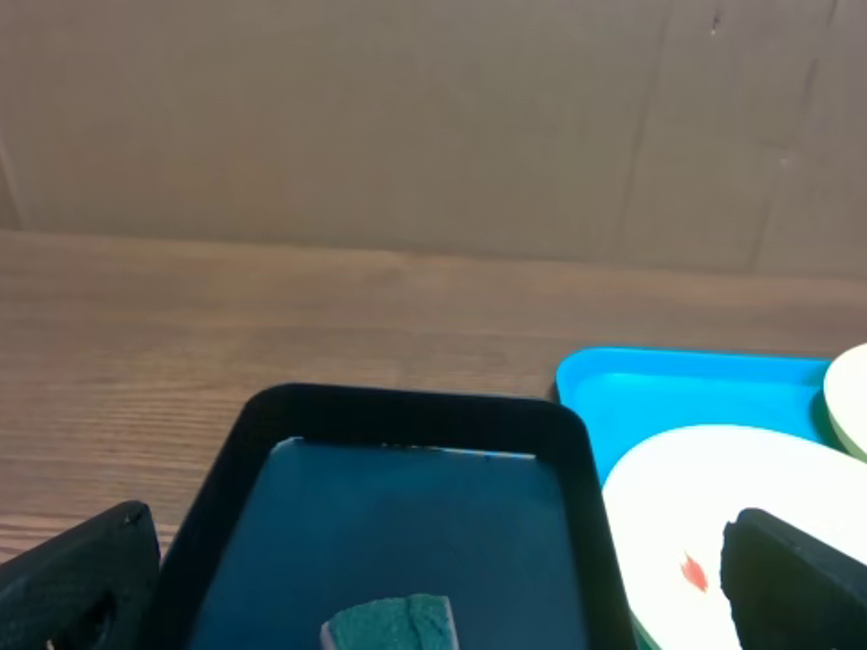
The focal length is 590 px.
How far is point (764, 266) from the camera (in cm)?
61.5
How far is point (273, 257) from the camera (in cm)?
59.3
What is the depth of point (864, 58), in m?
0.518
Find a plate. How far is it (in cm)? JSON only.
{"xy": [712, 470], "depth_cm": 32.8}
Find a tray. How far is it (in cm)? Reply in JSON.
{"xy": [643, 390], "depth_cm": 41.4}
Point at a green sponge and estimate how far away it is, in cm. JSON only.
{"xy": [394, 623], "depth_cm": 22.4}
